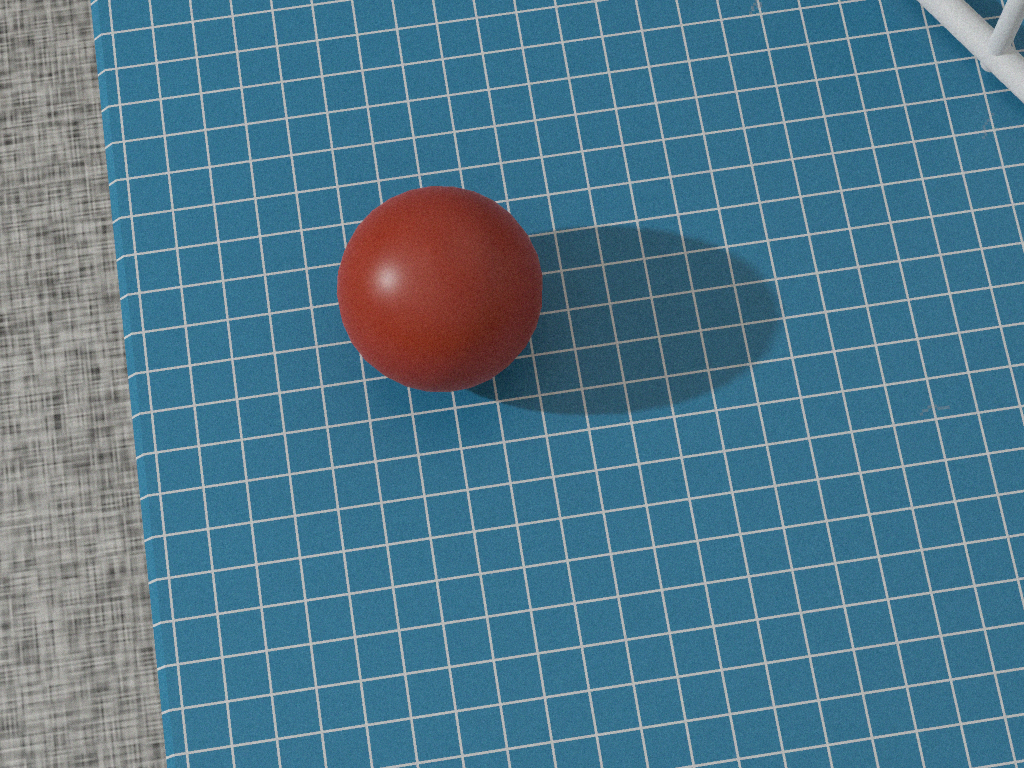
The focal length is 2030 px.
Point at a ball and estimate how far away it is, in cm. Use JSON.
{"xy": [440, 288], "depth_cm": 40.1}
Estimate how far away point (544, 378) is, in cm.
43.8
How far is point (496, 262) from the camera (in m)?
0.405
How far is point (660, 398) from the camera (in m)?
0.437
